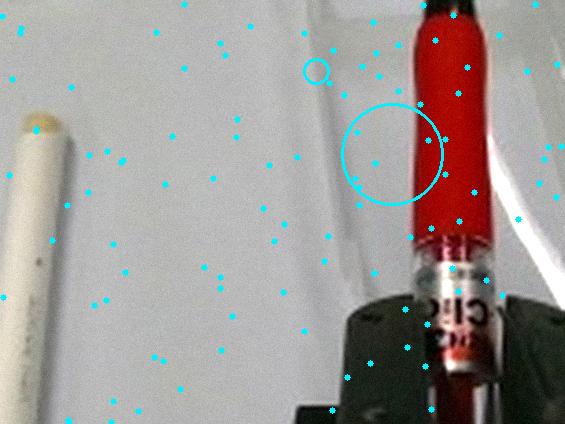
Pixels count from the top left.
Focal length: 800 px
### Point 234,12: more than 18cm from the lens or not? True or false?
True.

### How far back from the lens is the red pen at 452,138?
Approx. 10.8cm.

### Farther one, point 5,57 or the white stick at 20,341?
Point 5,57.

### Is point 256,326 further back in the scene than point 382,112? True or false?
False.

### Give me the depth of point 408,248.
Approx. 22.2cm.

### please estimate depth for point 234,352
Approx. 21.0cm.

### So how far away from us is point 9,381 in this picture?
Approx. 19.9cm.

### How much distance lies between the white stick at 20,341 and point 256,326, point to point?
Approx. 5.9cm.

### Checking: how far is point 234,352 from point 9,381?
Approx. 5.5cm.

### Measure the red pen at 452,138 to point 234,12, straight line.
Approx. 17.6cm.

